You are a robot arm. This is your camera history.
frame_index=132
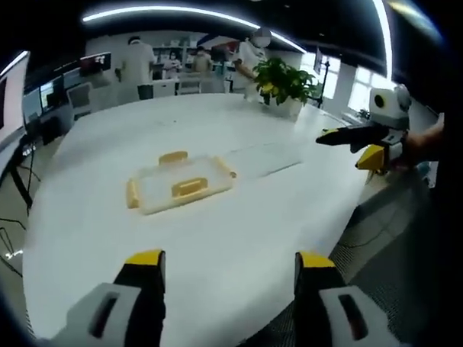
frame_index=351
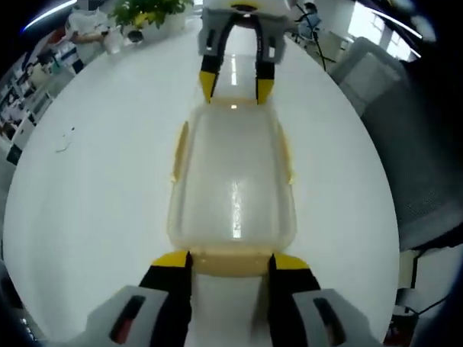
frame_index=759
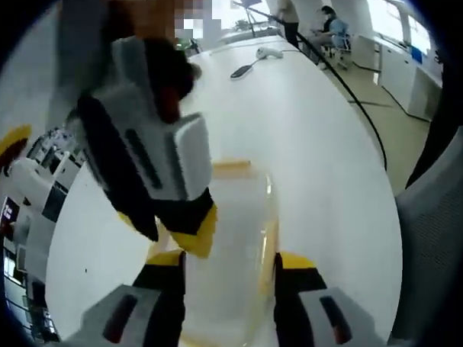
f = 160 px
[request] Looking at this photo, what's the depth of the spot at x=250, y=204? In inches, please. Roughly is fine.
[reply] ~8 in
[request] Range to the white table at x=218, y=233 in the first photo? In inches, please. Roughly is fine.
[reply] ~8 in
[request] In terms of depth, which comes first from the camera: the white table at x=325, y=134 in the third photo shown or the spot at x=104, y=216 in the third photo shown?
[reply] the white table at x=325, y=134 in the third photo shown
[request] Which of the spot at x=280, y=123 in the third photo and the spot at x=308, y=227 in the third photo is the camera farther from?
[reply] the spot at x=280, y=123 in the third photo
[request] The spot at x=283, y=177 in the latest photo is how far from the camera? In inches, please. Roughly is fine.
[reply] ~9 in
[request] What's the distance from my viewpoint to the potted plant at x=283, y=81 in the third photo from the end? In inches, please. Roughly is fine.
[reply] ~27 in
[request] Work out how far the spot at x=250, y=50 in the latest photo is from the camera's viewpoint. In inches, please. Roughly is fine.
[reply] ~29 in
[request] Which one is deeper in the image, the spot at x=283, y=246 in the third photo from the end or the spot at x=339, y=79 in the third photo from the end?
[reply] the spot at x=339, y=79 in the third photo from the end
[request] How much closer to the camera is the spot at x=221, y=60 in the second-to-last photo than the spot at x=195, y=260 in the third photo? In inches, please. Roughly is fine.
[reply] 1 in
